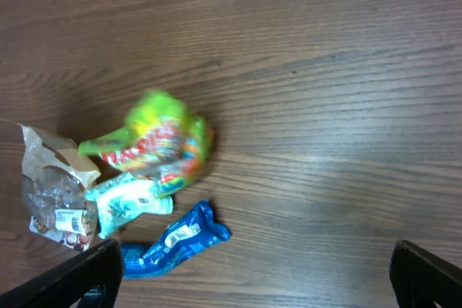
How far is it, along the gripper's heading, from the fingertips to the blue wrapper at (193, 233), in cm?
19.5
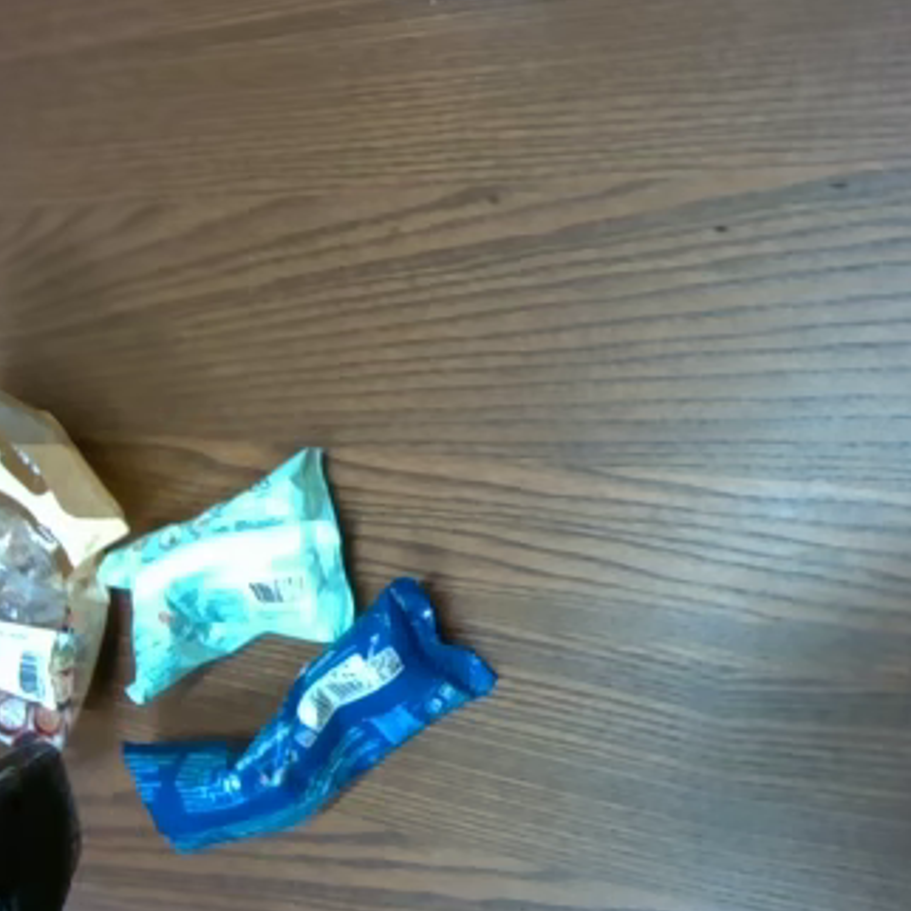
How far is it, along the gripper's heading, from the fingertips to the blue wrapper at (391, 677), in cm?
22.9
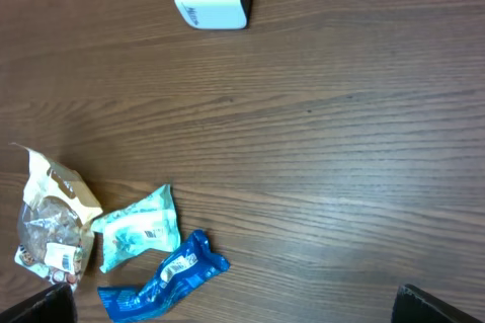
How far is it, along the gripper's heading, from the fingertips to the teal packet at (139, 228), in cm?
27.3
